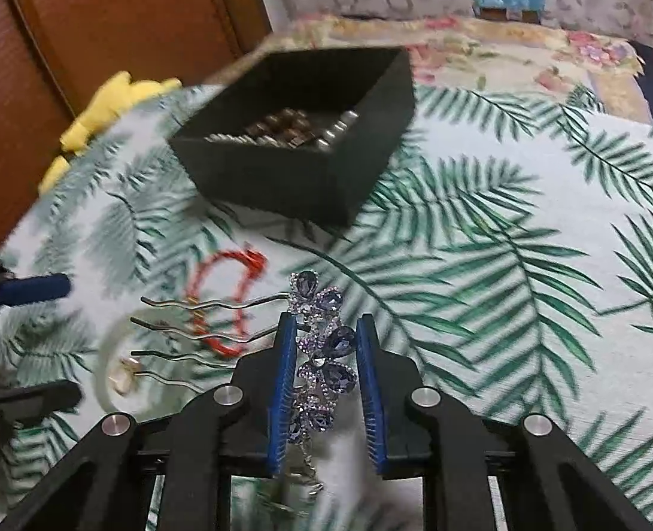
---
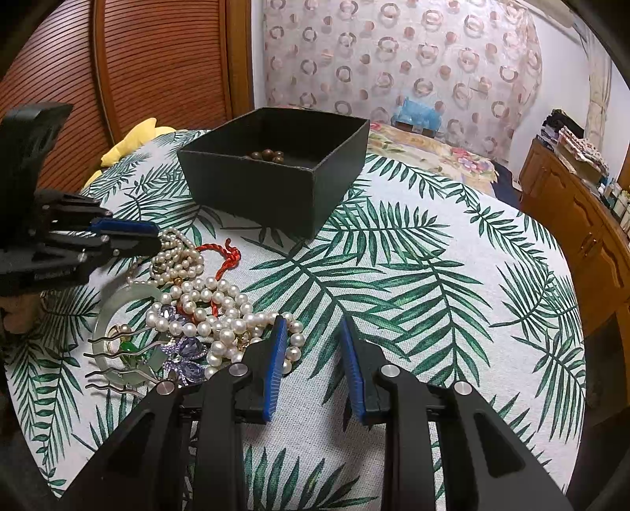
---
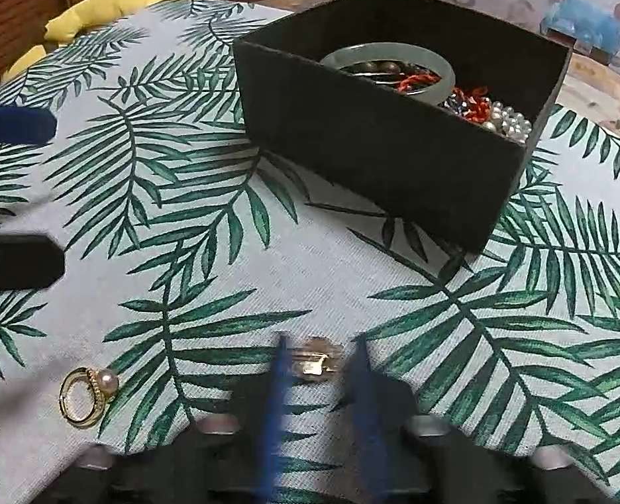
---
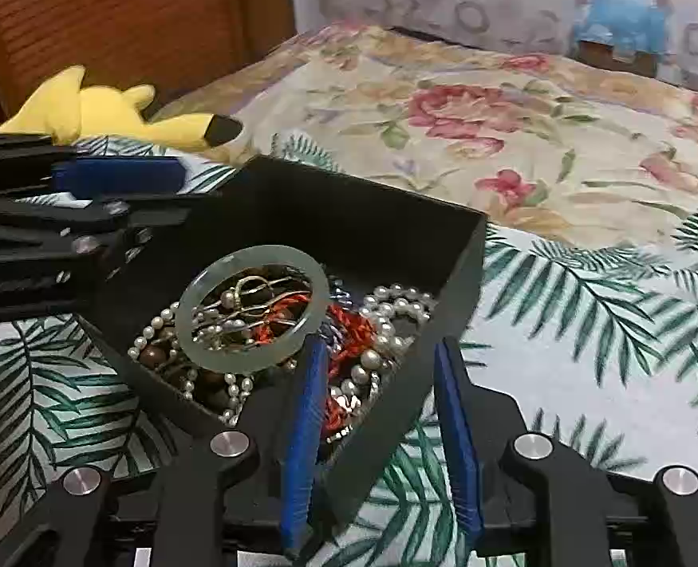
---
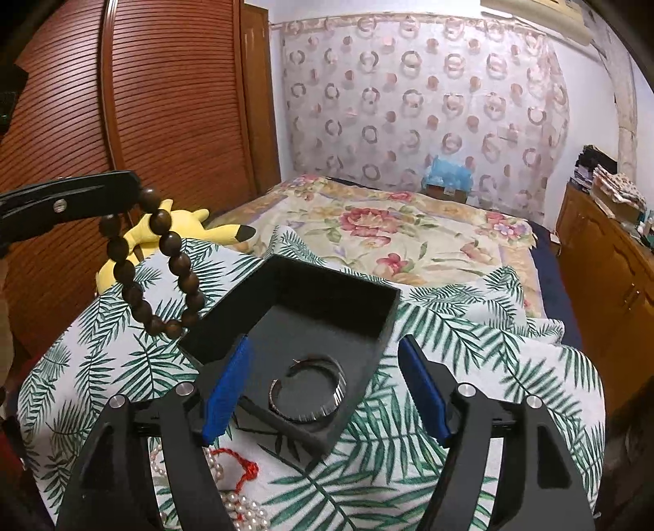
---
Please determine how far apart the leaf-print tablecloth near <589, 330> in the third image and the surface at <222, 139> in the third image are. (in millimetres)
approximately 195 millimeters
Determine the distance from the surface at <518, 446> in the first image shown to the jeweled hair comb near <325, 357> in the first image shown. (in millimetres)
approximately 74 millimeters
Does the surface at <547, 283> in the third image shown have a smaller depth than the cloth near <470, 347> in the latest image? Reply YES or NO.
YES
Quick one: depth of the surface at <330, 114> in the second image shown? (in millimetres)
approximately 209 millimeters
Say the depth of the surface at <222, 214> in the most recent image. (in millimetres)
approximately 1003 millimeters
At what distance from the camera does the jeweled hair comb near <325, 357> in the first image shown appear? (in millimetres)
approximately 127 millimeters
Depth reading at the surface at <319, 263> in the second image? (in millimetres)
approximately 161 millimeters
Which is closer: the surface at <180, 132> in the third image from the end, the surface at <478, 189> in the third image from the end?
the surface at <478, 189> in the third image from the end
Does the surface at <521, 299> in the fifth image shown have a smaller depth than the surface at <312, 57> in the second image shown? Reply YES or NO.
YES
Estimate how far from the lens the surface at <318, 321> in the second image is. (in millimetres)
approximately 133 millimeters
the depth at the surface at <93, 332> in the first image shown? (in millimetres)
approximately 210 millimeters
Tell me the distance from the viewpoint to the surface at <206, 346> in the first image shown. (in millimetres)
approximately 185 millimeters
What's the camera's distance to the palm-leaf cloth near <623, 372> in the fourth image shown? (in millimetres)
approximately 196 millimeters
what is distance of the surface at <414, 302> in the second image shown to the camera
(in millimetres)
approximately 140 millimeters
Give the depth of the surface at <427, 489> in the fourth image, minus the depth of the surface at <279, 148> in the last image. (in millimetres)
-1958 millimeters
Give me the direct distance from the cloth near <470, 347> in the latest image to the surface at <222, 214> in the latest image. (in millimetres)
approximately 1042 millimeters
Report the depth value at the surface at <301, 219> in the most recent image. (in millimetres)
approximately 1075 millimeters
